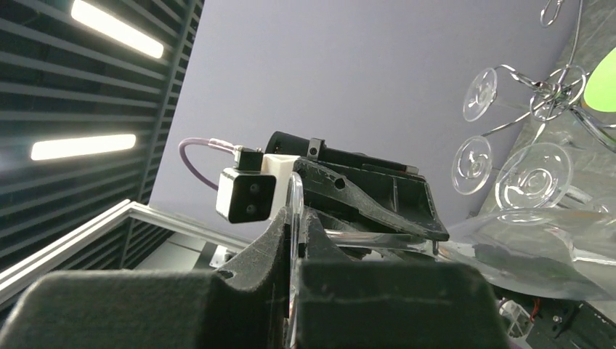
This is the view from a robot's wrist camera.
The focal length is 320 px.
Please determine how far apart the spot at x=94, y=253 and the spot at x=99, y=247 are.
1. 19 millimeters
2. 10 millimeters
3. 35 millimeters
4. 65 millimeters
4
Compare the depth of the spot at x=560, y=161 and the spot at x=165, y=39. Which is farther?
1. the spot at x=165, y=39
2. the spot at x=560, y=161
1
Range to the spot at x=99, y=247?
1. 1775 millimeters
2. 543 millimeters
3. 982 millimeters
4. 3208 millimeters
4
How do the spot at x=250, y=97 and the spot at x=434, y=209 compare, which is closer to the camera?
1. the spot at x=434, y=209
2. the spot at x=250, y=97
1
